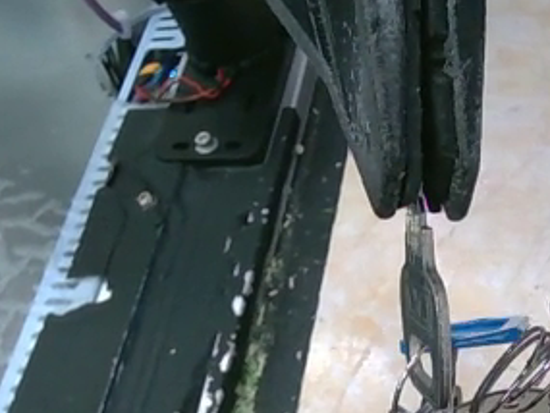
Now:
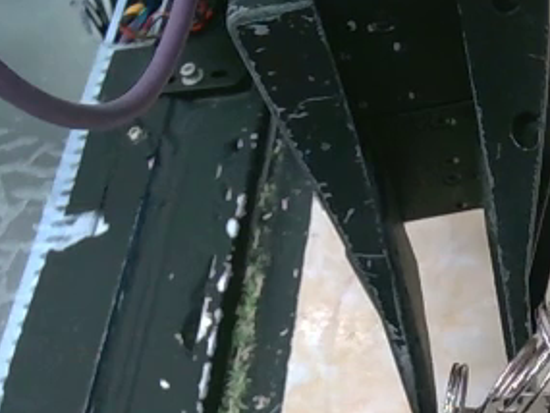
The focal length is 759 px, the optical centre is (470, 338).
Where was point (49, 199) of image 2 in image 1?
[51, 259]
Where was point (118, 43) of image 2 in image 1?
[132, 102]
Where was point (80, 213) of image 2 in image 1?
[82, 277]
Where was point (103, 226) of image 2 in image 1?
[105, 293]
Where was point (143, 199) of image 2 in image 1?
[149, 268]
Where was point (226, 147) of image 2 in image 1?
[236, 220]
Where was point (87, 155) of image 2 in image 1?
[94, 217]
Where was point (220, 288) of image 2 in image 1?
[223, 368]
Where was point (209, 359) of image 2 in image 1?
out of view
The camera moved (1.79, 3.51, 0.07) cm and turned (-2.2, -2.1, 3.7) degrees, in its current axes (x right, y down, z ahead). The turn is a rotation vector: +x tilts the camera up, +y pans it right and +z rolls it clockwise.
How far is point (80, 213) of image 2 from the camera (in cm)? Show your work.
Match in image 1: (82, 277)
Lens distortion: small
Without the rotation = (82, 277) rotated by (2.2, 2.1, -3.7) degrees = (111, 273)
Shift in y = 273 - 213 = 60 px
Pixels from centre = 273 - 338 = -65 px
Depth = (focal length * move down - pixels from centre * move ahead) / shift = (759 * 3.51 - (-65) * 0.07) / 60 = (2664.09 - (-4.55)) / 60 = 2668.64 / 60 = 44.5 cm
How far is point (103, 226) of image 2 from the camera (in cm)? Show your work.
Match in image 1: (105, 293)
Lens distortion: small
Without the rotation = (105, 293) rotated by (2.2, 2.1, -3.7) degrees = (135, 287)
Shift in y = 287 - 226 = 61 px
Pixels from centre = 287 - 338 = -51 px
Depth = (focal length * move down - pixels from centre * move ahead) / shift = (759 * 3.51 - (-51) * 0.07) / 61 = (2664.09 - (-3.57)) / 61 = 2667.66 / 61 = 43.7 cm
